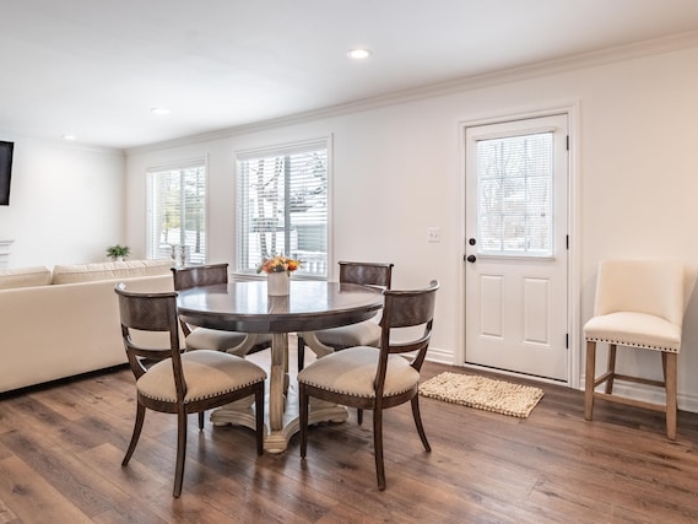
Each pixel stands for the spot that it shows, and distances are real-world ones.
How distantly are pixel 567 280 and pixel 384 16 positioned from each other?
2178 mm

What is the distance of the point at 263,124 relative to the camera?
5.12 m

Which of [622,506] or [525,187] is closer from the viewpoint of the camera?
[622,506]

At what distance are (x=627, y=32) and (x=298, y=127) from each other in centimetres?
301

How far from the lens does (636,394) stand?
3094mm

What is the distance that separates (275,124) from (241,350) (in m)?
3.07

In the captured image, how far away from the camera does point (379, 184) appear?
4255 mm

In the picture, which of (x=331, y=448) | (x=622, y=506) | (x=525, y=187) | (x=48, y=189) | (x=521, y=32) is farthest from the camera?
(x=48, y=189)

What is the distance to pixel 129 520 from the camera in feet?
5.86

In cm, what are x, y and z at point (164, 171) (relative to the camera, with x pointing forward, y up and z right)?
(633, 125, -253)

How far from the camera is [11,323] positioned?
10.1 ft

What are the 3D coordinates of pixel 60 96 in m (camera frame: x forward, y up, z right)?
(4.18, 1.51, -2.62)

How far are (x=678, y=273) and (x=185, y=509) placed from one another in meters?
2.99

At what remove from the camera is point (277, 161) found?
5114 millimetres

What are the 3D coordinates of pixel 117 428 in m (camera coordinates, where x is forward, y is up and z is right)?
(2.65, -0.96, -1.34)

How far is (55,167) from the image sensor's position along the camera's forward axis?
6.19 m

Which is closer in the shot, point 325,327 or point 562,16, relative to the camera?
point 325,327

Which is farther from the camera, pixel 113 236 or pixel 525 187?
pixel 113 236

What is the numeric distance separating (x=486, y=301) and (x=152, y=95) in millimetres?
3410

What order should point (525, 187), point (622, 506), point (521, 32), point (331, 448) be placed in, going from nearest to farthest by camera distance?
point (622, 506), point (331, 448), point (521, 32), point (525, 187)

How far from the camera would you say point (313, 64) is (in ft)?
11.1

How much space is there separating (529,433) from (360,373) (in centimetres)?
116

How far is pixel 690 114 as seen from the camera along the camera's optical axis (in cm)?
289
